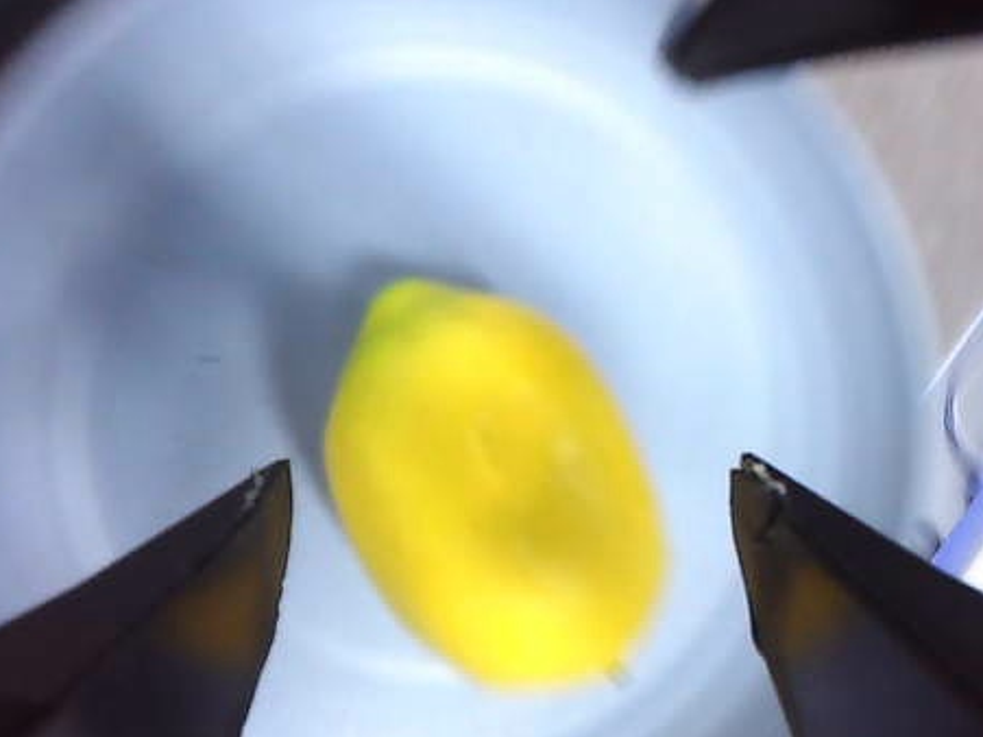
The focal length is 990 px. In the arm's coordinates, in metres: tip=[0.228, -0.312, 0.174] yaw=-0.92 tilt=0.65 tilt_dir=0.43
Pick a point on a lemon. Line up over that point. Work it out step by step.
Lemon: pixel (495, 506)
Spot straight below the gripper: (453, 547)
Error right in the picture ≈ 0.009 m
Error up in the picture ≈ 0.008 m
Picture right, in the arm's axes = (cos(yaw), sin(yaw)) = (cos(-0.92), sin(-0.92)) = (0.606, -0.796)
Picture up, in the arm's axes = (-sin(yaw), cos(yaw)) = (0.796, 0.606)
Move = error right × picture right + error up × picture up = 0.009 × (0.606, -0.796) + 0.008 × (0.796, 0.606) = (0.012, -0.002) m
Target = tip + move = (0.228, -0.312) + (0.012, -0.002) = (0.240, -0.314) m
Length of the move = √(0.012² + (-0.002)²) = 0.012 m
Lined up before moving (within 0.02 m)? 0.012 < 0.02, so yes
